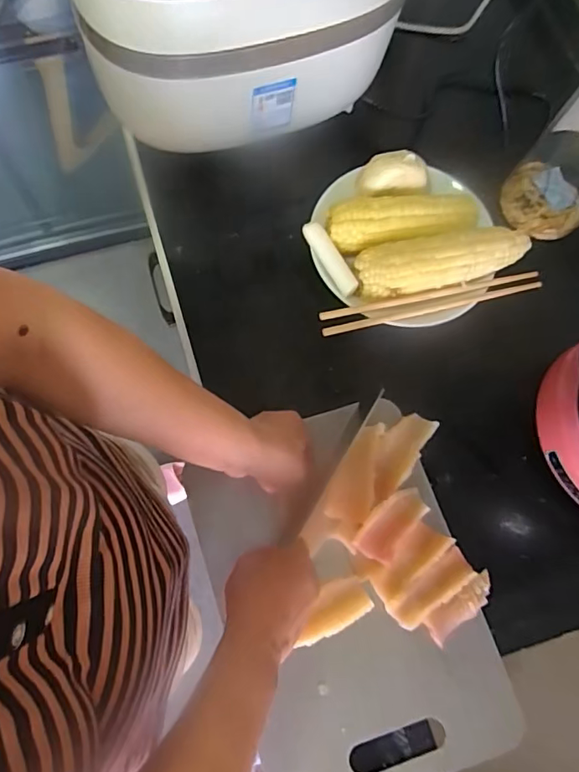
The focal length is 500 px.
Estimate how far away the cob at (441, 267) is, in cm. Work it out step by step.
Endpoints: (357, 276), (531, 245)
Physical size ~ 17.8 cm
Size in the image = sqrt((531 - 357)**2 + (276 - 245)**2) = 177 px
Distance from the camera = focal length * physical size / size in the image = 500 * 17.8 / 177 = 50.3 cm
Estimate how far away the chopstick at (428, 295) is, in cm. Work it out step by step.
Endpoints: (319, 318), (537, 275)
Physical size ~ 22.7 cm
Size in the image = sqrt((537 - 319)**2 + (318 - 275)**2) = 222 px
Distance from the camera = focal length * physical size / size in the image = 500 * 22.7 / 222 = 51.1 cm
